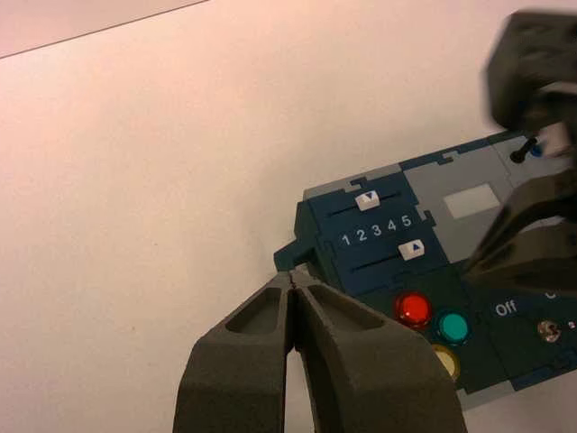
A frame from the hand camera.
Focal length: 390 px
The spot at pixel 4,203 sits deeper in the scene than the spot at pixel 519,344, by 128 mm.
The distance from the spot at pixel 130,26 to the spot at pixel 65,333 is 445 mm.
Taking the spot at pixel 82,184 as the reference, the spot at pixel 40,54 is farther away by 81 mm.
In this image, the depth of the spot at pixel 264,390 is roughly 69 mm.
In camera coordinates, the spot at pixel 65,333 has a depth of 397 mm.
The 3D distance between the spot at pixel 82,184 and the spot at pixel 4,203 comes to 96 mm.
